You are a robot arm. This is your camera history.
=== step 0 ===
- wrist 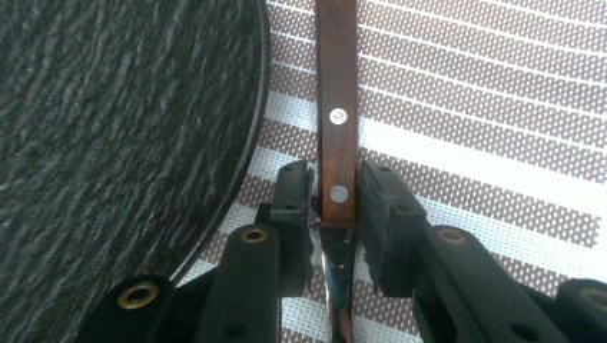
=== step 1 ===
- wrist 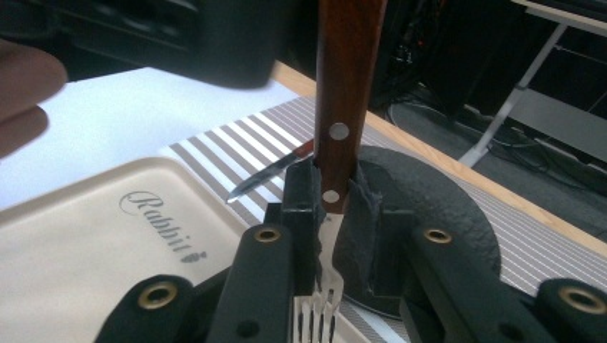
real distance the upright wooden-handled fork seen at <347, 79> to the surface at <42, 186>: 33 centimeters
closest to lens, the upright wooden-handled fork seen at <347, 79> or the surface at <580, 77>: The upright wooden-handled fork seen at <347, 79>
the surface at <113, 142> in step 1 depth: 34 centimeters
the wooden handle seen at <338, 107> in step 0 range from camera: 9 centimeters
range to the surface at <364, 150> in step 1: 37 centimeters
